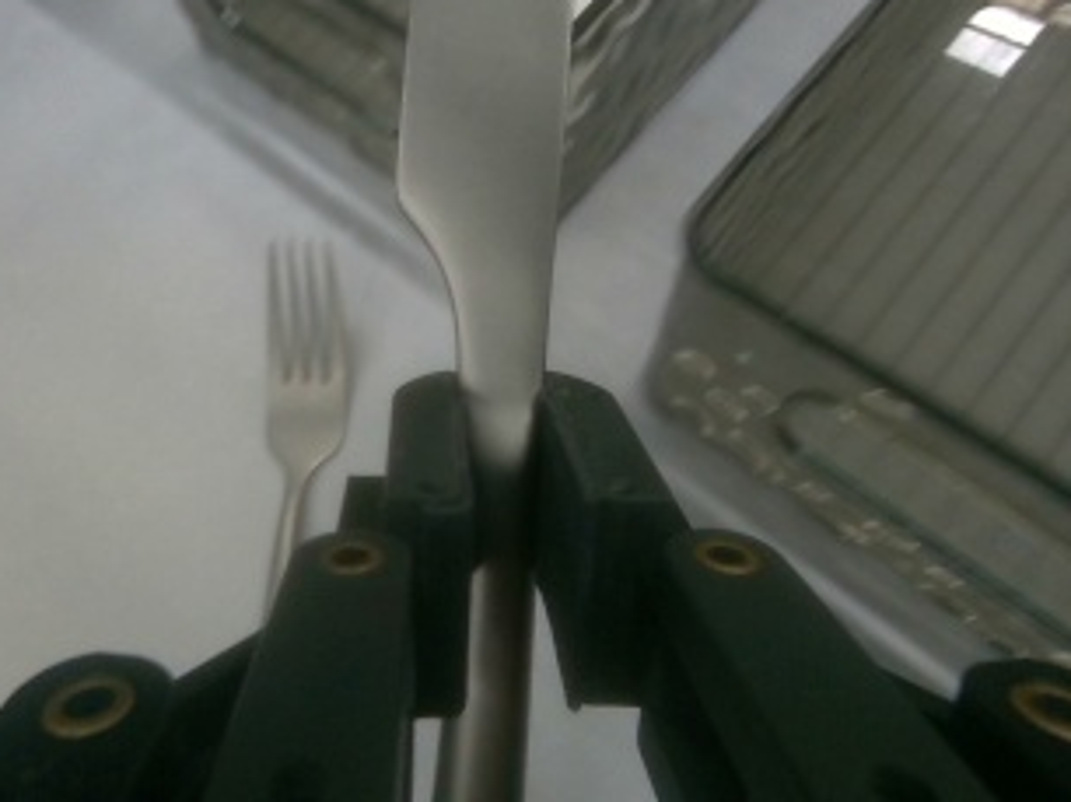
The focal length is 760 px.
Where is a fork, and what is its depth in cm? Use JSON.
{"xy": [302, 306], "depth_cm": 23.1}
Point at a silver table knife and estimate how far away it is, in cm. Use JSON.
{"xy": [495, 5], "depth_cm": 9.2}
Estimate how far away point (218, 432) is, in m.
0.22
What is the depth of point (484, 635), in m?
0.09
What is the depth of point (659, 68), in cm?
21.0
